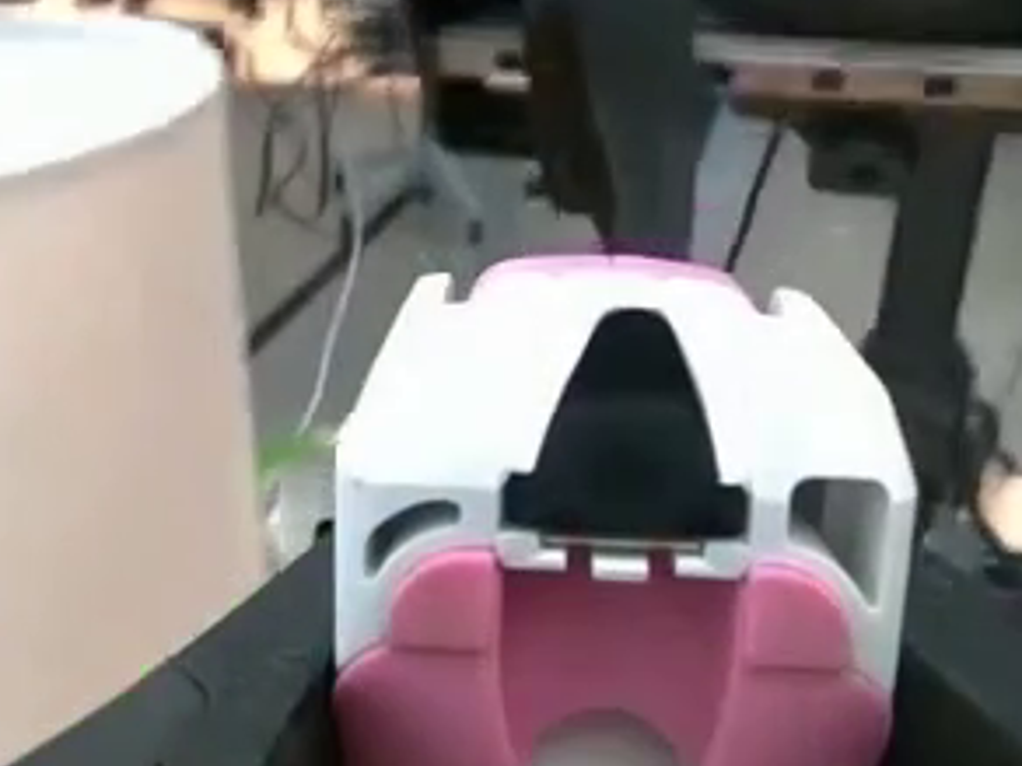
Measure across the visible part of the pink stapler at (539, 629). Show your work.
Actual size ≈ 3.6 cm
Opposite edges: (337, 629), (897, 629)
Size in the image = 897 - 337 = 560 px
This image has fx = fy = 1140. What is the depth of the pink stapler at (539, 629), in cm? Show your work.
Distance from the camera = focal length · actual size / size in the image = 1140 · 3.6 / 560 = 7.3 cm
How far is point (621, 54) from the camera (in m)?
0.195
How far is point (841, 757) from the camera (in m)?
0.073
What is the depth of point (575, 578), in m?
0.073
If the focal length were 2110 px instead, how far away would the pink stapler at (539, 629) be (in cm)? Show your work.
Distance from the camera = focal length · actual size / size in the image = 2110 · 3.6 / 560 = 13.6 cm
